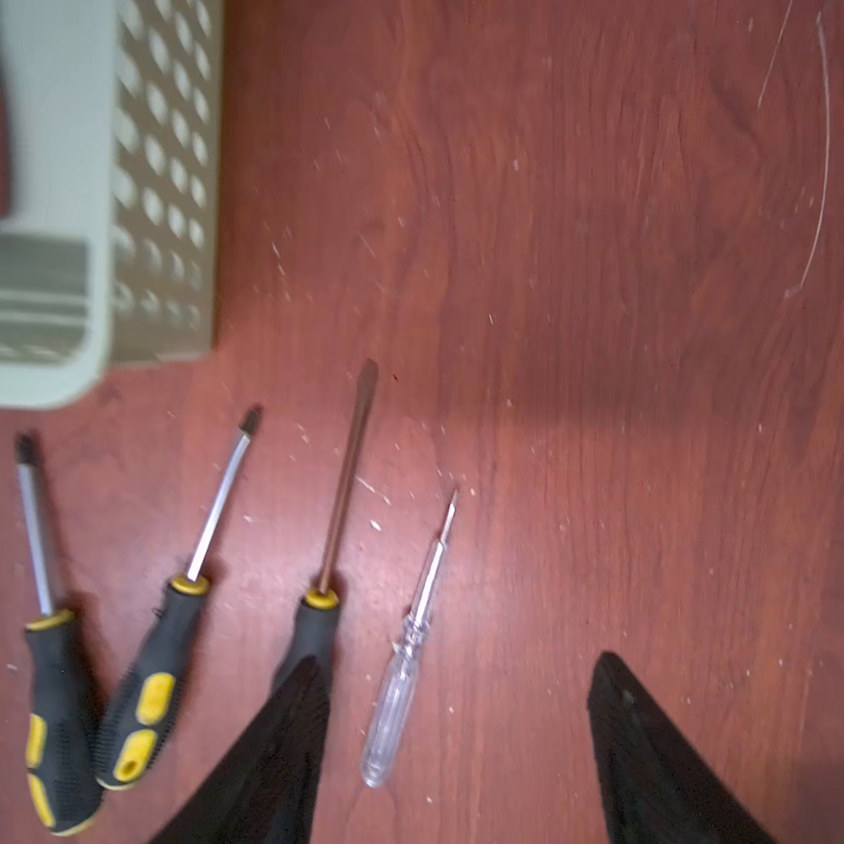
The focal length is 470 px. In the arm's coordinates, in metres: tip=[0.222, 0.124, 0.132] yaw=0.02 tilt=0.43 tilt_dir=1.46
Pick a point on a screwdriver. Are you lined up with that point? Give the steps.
Screwdriver: at (136, 725)
Spot straight below the gripper: (455, 522)
Error right in the image ~ -0.133 m
Error up in the image ~ -0.073 m
Image right, in the arm's axes = (cos(yaw), sin(yaw)) = (cos(0.02), sin(0.02)) = (1.000, 0.020)
Image up, in the arm's axes = (-sin(yaw), cos(yaw)) = (-0.020, 1.000)
Move = error right * image right + error up * image up = -0.133 * (1.000, 0.020) + (-0.073) * (-0.020, 1.000) = (-0.132, -0.076) m
Goal = tip + move = (0.222, 0.124) + (-0.132, -0.076) = (0.090, 0.048) m
Length of the move = sqrt((-0.132)**2 + (-0.076)**2) = 0.152 m
Lined up (within 0.02 m)? 0.152 >= 0.02, so no
